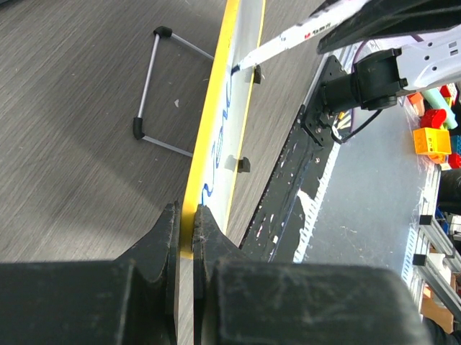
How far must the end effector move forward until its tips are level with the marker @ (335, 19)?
Still 3.5 in.
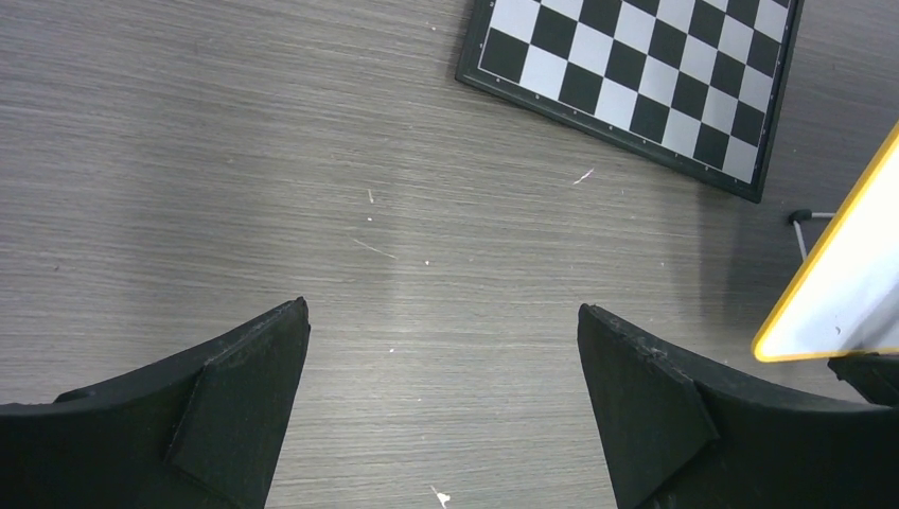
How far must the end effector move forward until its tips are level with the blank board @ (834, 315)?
Still 5.0 in.
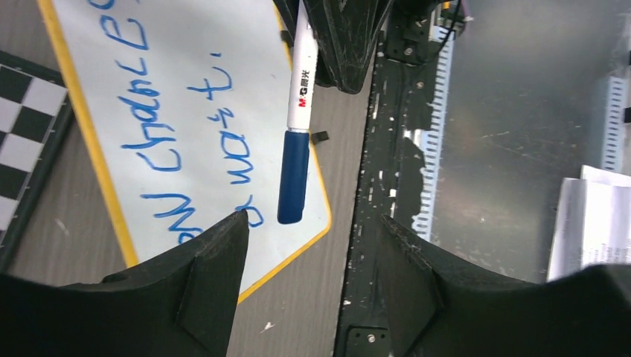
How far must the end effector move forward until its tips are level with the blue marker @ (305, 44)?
Still 1.6 in.
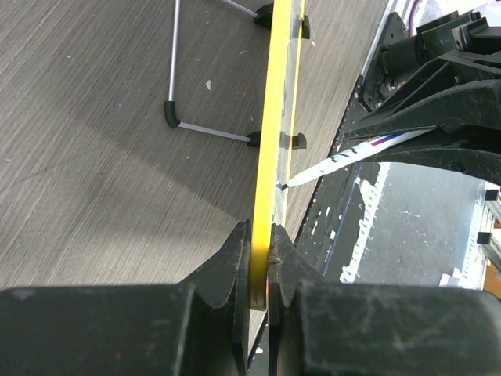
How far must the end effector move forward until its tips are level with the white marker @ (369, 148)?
Still 3.2 in.
